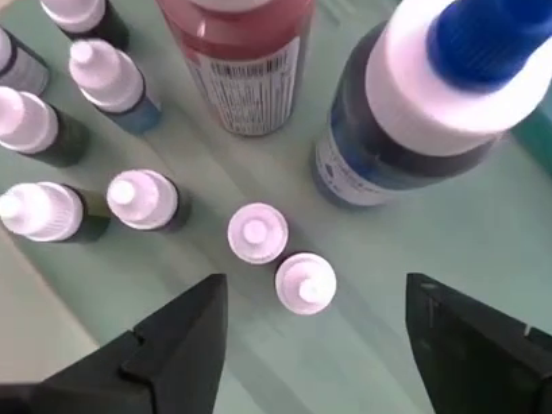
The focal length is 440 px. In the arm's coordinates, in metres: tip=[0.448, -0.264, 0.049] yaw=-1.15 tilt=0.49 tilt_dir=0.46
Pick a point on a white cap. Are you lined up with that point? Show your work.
White cap: at (259, 223)
Where the gripper would land: (318, 289)
Gap right in the picture ≈ -0.017 m
Gap up in the picture ≈ 0.019 m
Picture right, in the arm's axes = (cos(yaw), sin(yaw)) = (cos(-1.15), sin(-1.15)) = (0.408, -0.913)
Picture up, in the arm's axes = (-sin(yaw), cos(yaw)) = (0.913, 0.408)
Move = gap right × picture right + gap up × picture up = -0.017 × (0.408, -0.913) + 0.019 × (0.913, 0.408) = (0.010, 0.023) m
New position = tip + move = (0.448, -0.264) + (0.010, 0.023) = (0.458, -0.241) m
Length of the move = √(0.010² + 0.023²) = 0.025 m
Lined up (within 0.02 m)? 0.025 ≥ 0.02, so no
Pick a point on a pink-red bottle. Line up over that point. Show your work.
Pink-red bottle: at (238, 12)
Where the gripper would land: (318, 289)
Gap right in the picture ≈ -0.018 m
Gap up in the picture ≈ 0.054 m
Picture right, in the arm's axes = (cos(yaw), sin(yaw)) = (cos(-1.15), sin(-1.15)) = (0.408, -0.913)
Picture up, in the arm's axes = (-sin(yaw), cos(yaw)) = (0.913, 0.408)
Move = gap right × picture right + gap up × picture up = -0.018 × (0.408, -0.913) + 0.054 × (0.913, 0.408) = (0.042, 0.038) m
New position = tip + move = (0.448, -0.264) + (0.042, 0.038) = (0.490, -0.226) m
Length of the move = √(0.042² + 0.038²) = 0.057 m
Lined up before moving (within 0.02 m)? 0.057 ≥ 0.02, so no
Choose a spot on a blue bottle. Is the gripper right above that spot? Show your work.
Blue bottle: at (448, 73)
Where the gripper would land: (318, 289)
Gap right in the picture ≈ 0.017 m
Gap up in the picture ≈ 0.035 m
Picture right, in the arm's axes = (cos(yaw), sin(yaw)) = (cos(-1.15), sin(-1.15)) = (0.408, -0.913)
Picture up, in the arm's axes = (-sin(yaw), cos(yaw)) = (0.913, 0.408)
Move = gap right × picture right + gap up × picture up = 0.017 × (0.408, -0.913) + 0.035 × (0.913, 0.408) = (0.039, -0.001) m
New position = tip + move = (0.448, -0.264) + (0.039, -0.001) = (0.487, -0.265) m
Length of the move = √(0.039² + (-0.001)²) = 0.039 m
Lined up (within 0.02 m)? 0.039 ≥ 0.02, so no
